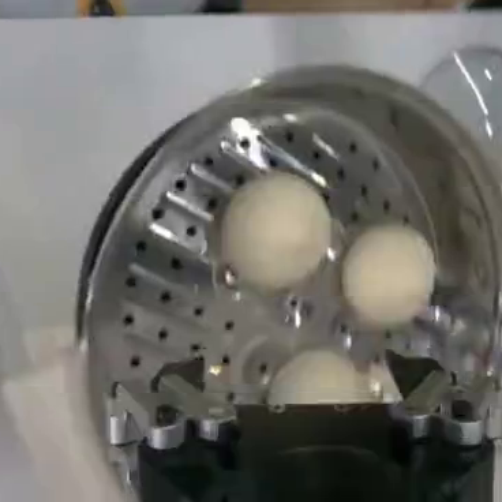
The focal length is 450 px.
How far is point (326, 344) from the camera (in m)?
0.35
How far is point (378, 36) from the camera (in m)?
0.52
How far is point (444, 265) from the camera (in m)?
0.38
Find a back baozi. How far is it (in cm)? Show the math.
Position in the image: (315, 379)
Edge pixels: (276, 377), (367, 377)
Apparent size = 367 - 276 = 91 px
Actual size: about 6.9 cm
Depth = focal length * actual size / apparent size = 450 * 6.9 / 91 = 34.1 cm
